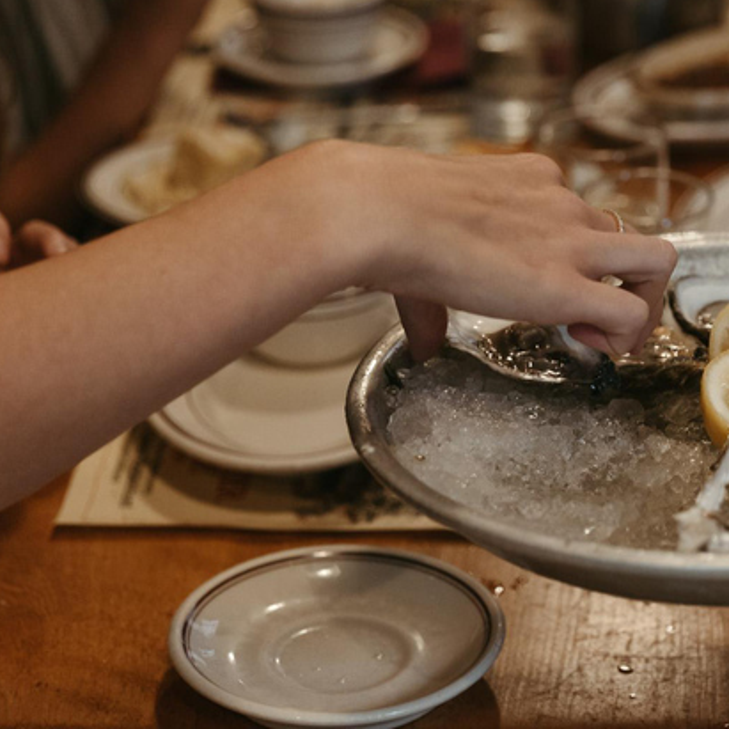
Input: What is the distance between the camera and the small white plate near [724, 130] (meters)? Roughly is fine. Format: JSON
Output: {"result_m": 1.18}
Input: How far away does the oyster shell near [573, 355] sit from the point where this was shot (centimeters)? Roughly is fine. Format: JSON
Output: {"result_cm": 78}
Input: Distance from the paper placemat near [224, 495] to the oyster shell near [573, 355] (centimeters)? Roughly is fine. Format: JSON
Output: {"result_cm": 23}
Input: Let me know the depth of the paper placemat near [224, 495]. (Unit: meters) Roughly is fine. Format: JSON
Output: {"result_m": 0.91}
